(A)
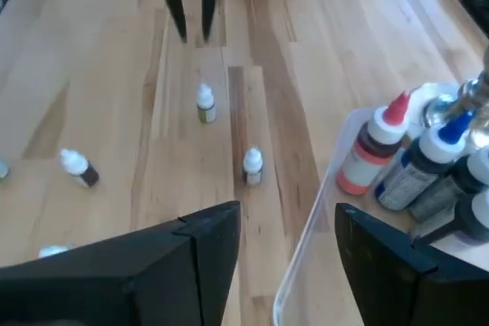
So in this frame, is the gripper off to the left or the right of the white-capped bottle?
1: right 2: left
1
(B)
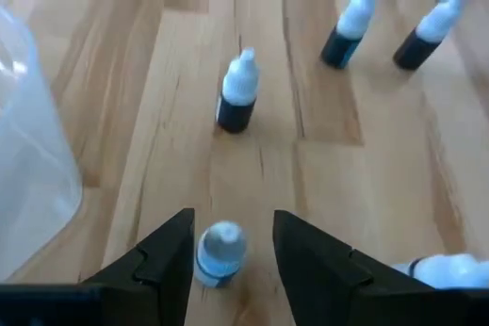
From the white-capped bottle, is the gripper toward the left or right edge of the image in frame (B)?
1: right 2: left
2
